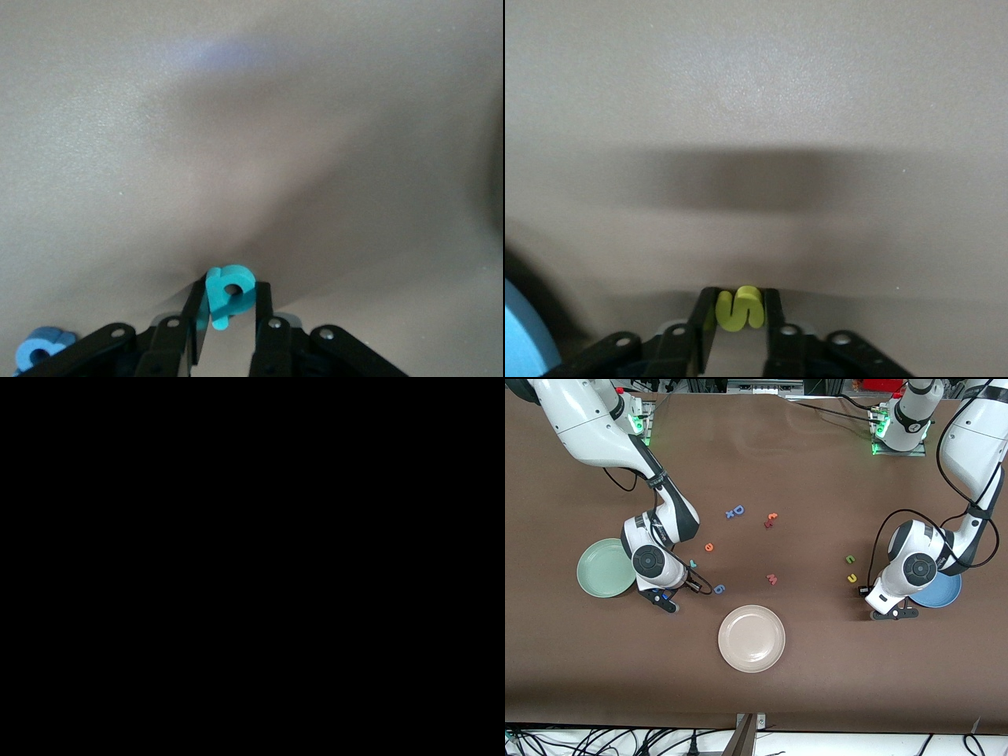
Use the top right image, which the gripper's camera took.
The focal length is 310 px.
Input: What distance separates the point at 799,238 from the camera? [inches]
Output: Approximately 5.8in
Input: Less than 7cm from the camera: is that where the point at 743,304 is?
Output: No
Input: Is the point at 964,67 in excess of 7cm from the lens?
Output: Yes
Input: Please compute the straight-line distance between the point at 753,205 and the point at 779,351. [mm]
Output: Approximately 65mm
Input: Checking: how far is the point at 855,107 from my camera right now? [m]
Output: Approximately 0.134m
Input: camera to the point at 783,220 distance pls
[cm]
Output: Approximately 14.6cm
